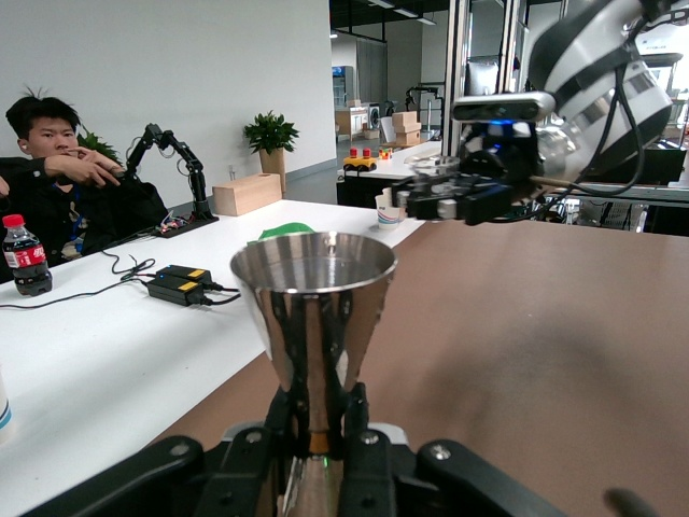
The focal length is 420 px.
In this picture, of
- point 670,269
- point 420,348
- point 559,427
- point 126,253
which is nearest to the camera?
point 559,427

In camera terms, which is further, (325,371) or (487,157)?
(487,157)

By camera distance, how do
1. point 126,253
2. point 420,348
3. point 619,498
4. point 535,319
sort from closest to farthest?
point 619,498
point 420,348
point 535,319
point 126,253

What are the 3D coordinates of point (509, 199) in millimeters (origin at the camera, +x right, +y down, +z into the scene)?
(163, -64, 420)

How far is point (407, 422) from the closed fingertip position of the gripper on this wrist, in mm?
330

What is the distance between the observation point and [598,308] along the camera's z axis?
0.684 metres

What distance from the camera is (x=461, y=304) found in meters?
0.716

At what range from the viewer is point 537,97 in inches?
16.41

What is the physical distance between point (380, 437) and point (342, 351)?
0.093 ft

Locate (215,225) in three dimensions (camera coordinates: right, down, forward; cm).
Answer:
(-39.2, -11.2, 123.9)

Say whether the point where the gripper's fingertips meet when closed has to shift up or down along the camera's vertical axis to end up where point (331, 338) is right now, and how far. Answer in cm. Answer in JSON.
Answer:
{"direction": "up", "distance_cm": 4.2}

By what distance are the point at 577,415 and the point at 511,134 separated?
0.318 meters

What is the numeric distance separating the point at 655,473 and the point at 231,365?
0.495m

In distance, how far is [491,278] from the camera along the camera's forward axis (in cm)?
80.6

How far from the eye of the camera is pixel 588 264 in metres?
0.857

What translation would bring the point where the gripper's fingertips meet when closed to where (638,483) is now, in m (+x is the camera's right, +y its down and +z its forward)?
(0.280, 0.141, 0.219)

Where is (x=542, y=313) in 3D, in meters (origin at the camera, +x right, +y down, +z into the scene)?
(0.316, 0.082, 0.675)

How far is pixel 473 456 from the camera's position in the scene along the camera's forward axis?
0.360ft

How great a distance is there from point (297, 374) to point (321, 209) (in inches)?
49.37

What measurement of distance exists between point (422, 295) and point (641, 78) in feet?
1.465

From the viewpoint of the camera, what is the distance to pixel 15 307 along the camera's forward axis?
778 mm

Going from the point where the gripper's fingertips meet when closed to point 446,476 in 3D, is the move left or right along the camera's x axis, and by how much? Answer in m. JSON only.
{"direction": "right", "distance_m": 0.034}

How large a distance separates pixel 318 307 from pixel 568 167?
0.433 meters

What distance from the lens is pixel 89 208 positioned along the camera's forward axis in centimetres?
144.3

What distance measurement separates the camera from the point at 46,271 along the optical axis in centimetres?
83.5

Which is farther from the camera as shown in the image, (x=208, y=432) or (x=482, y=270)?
(x=482, y=270)

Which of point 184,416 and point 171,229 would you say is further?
point 171,229
